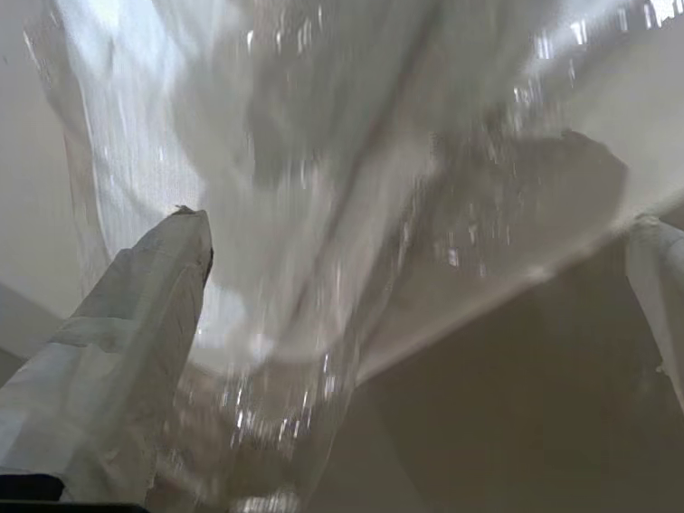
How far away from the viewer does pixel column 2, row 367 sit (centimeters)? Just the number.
36.1

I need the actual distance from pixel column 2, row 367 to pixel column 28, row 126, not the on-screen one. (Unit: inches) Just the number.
6.8

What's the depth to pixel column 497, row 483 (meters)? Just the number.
0.204

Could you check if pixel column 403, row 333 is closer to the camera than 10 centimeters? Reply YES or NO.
NO.

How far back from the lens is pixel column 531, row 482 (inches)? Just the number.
7.6

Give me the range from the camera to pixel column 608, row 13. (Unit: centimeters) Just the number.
18.4

